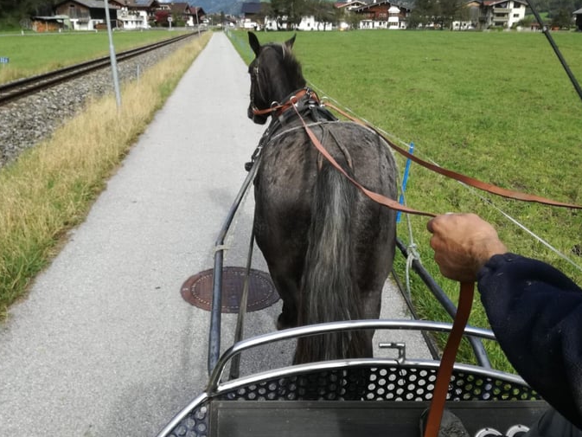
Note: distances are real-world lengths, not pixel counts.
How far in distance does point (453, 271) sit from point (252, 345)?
79 cm

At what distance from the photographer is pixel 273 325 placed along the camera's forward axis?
13.0 feet

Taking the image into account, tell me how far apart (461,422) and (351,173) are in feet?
4.42

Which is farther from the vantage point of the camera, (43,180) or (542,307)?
(43,180)

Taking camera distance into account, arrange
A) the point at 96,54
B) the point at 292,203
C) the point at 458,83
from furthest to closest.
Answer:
the point at 96,54 → the point at 458,83 → the point at 292,203

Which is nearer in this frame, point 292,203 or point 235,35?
point 292,203

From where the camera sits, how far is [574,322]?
0.93 metres

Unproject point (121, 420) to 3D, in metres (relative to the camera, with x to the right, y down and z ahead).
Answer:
(-1.11, 1.33, 2.88)

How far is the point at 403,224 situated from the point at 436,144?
17.8ft

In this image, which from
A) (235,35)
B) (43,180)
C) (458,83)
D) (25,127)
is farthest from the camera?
(235,35)

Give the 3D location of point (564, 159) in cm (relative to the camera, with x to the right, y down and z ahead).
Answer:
(598, -129, 977)

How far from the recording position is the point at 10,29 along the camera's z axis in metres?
62.1

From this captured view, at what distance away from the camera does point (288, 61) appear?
411 cm

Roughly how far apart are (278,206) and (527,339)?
1.88 meters

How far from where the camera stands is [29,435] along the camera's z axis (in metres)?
2.72

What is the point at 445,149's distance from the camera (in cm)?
1025

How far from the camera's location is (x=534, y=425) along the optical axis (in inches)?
55.6

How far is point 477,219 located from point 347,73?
24.8 m

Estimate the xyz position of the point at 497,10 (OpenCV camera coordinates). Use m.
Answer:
(2.33, -2.34, 5.01)

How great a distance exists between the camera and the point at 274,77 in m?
4.21

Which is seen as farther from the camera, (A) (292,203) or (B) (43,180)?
(B) (43,180)

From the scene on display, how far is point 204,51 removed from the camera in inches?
1532

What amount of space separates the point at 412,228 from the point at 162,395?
12.6 ft
